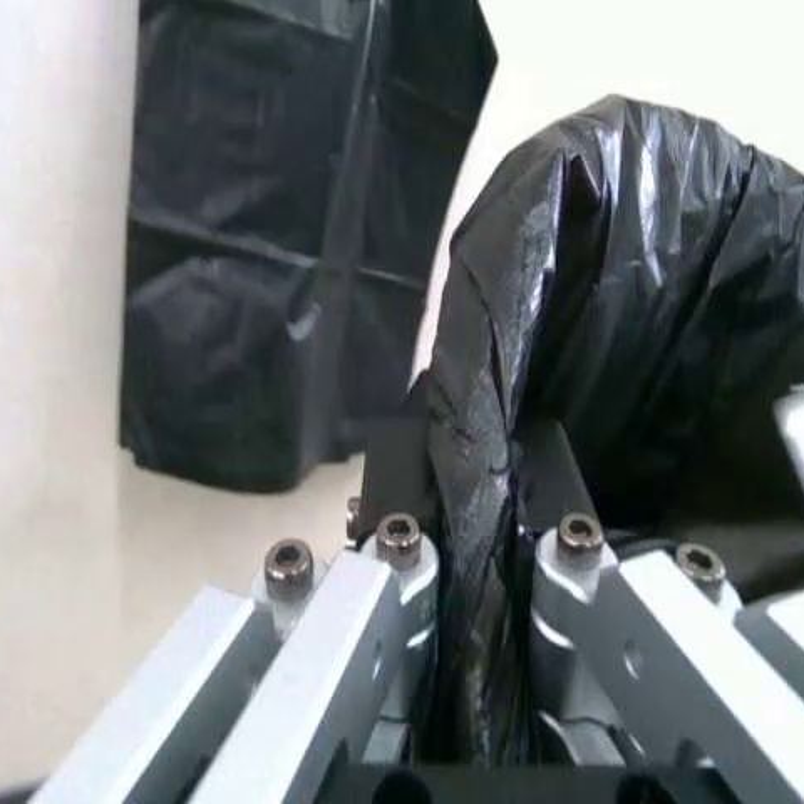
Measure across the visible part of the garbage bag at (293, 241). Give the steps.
True size ≈ 26.0 cm
Edge pixels: (130, 232), (434, 249)
Apparent size = √((434 − 130)² + (249 − 232)²) = 304 px
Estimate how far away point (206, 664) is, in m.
0.07
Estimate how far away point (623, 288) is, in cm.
14.2
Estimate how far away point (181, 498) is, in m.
0.50
